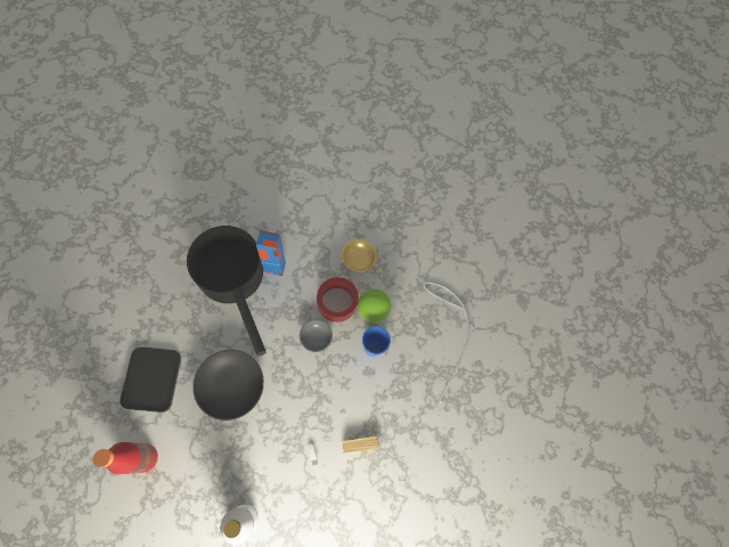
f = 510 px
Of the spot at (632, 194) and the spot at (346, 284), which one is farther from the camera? spot at (632, 194)
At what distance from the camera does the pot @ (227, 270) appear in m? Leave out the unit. 1.28
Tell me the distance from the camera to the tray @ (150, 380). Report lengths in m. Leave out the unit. 1.18
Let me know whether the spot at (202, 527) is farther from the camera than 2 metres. Nope
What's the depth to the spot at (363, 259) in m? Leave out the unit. 1.32
